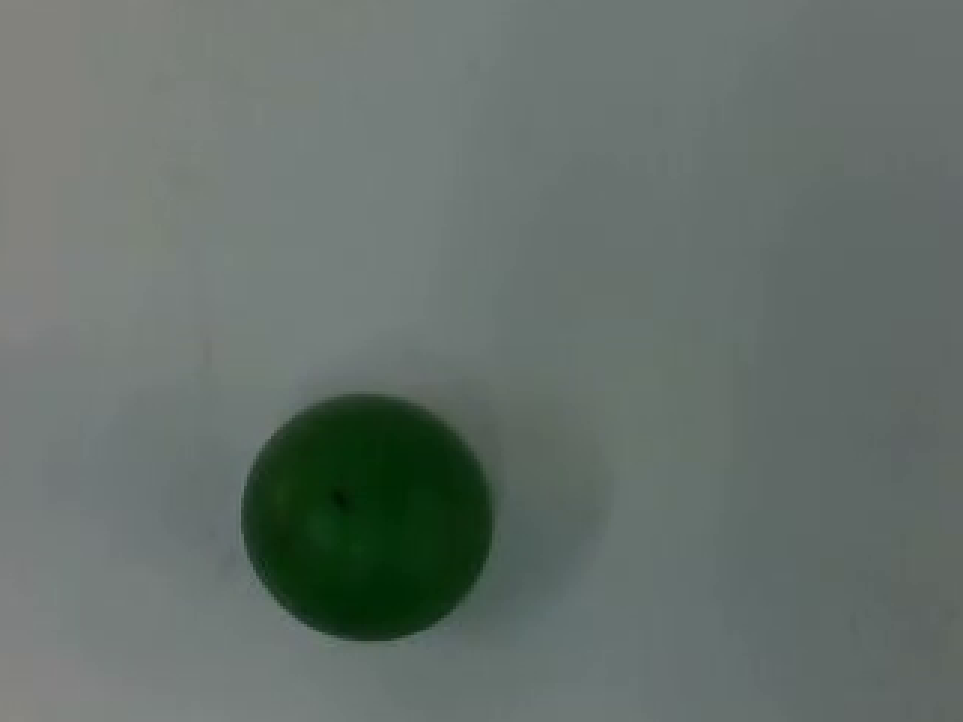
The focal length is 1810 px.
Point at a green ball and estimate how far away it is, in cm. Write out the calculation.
Position in the image: (368, 514)
Edge pixels: (242, 517), (493, 517)
Apparent span = 493 - 242 = 251 px
Physical span: about 4.4 cm
Distance from the camera = focal length * physical span / apparent span = 1810 * 4.4 / 251 = 31.7 cm
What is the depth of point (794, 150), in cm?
36.3
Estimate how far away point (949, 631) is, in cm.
34.3
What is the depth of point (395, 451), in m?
0.32
